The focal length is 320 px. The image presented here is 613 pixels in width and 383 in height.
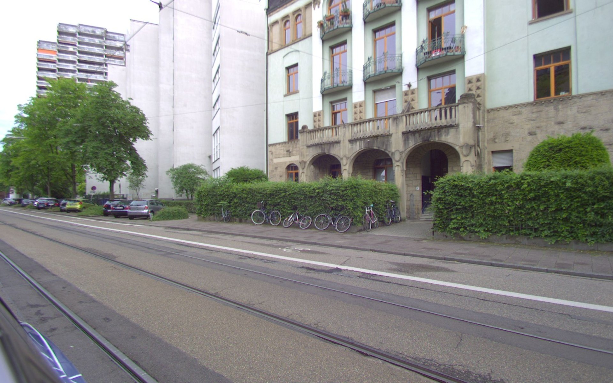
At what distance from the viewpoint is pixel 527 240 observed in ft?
28.8

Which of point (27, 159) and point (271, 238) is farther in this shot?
point (27, 159)

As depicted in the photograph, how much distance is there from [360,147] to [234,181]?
7.73 meters

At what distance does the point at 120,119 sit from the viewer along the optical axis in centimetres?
2768

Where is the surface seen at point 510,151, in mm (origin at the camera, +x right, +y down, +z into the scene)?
(9376, -1710, 14293)

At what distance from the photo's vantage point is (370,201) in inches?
510

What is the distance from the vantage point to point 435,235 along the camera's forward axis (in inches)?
433

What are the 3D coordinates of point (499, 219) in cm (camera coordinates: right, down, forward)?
(577, 81, 928)

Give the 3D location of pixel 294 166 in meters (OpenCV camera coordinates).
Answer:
(-0.54, -1.71, 23.09)

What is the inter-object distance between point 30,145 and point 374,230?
149 feet

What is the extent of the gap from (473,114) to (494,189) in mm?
5292

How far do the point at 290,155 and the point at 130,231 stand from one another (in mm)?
11663

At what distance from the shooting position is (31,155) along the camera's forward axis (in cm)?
4532

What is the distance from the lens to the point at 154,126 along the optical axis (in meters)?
45.4

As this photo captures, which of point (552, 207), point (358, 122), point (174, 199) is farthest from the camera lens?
point (174, 199)

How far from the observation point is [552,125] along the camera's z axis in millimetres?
13171

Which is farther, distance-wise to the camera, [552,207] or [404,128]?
[404,128]

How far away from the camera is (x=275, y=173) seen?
946 inches

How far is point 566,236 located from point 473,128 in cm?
623

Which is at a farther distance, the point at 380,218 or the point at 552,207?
the point at 380,218

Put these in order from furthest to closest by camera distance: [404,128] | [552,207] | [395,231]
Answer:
1. [404,128]
2. [395,231]
3. [552,207]

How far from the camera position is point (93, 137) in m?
28.8

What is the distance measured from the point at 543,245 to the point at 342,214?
257 inches
